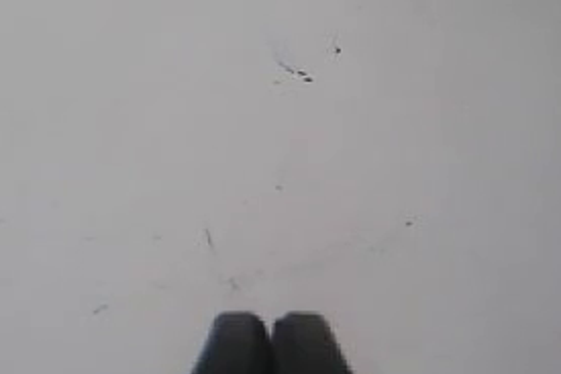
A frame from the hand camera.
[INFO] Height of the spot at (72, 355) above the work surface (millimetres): 0
